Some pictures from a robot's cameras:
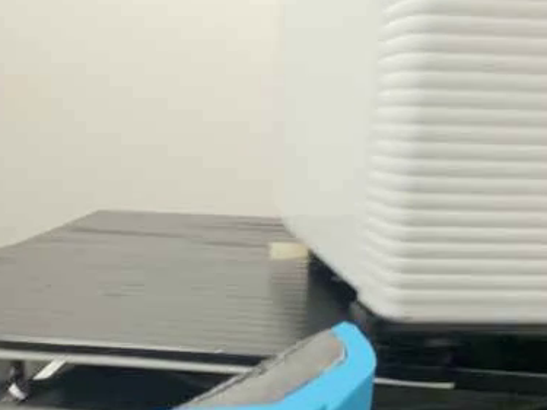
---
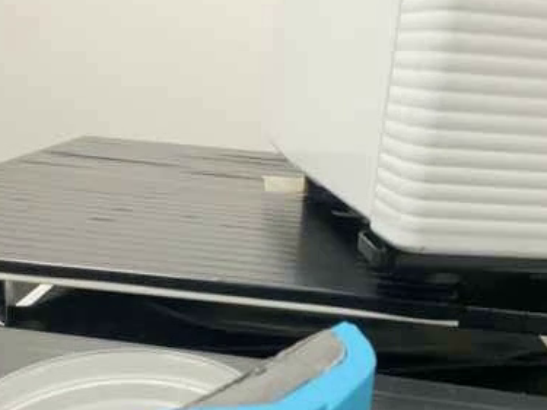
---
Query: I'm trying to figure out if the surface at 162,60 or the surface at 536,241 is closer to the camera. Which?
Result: surface at 536,241
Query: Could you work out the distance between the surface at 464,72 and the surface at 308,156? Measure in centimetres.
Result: 21.1
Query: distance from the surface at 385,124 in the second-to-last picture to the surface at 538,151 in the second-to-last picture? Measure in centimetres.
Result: 6.7
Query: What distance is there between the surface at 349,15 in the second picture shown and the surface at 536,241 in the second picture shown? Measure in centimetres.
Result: 16.5
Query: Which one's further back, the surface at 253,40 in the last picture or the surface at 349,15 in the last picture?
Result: surface at 253,40 in the last picture
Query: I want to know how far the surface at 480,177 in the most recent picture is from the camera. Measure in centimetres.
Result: 28.1
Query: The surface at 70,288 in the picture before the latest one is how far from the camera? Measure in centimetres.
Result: 50.9
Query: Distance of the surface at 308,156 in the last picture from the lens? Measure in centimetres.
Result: 47.4
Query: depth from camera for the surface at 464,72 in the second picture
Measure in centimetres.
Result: 27.0
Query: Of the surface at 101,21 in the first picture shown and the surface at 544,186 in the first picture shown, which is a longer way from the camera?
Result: surface at 101,21 in the first picture shown
